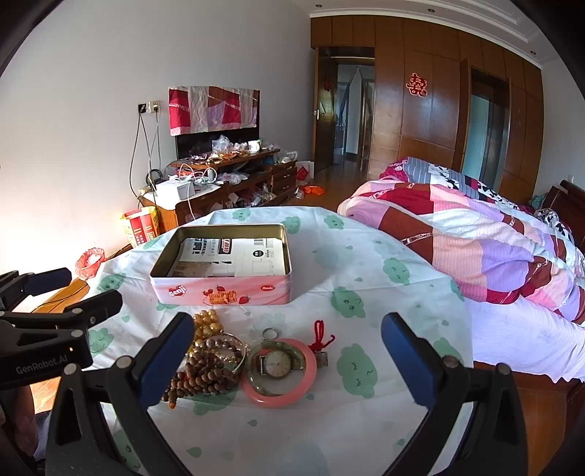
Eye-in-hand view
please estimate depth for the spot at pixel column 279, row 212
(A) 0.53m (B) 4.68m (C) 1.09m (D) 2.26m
(A) 0.53m
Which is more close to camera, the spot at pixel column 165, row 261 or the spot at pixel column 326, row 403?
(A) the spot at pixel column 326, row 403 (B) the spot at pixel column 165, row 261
(A) the spot at pixel column 326, row 403
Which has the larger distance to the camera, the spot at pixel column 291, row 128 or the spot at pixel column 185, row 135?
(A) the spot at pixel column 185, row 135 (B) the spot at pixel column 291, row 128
(B) the spot at pixel column 291, row 128
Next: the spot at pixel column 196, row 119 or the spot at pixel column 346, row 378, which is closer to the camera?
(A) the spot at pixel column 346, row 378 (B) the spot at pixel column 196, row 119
(A) the spot at pixel column 346, row 378
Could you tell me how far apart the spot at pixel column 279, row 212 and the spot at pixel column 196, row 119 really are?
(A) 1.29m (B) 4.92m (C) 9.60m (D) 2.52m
(A) 1.29m
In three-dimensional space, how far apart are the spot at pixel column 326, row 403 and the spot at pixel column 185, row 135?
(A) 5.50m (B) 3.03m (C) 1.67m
(C) 1.67m
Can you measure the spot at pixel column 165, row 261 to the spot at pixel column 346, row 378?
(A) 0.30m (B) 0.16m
(A) 0.30m
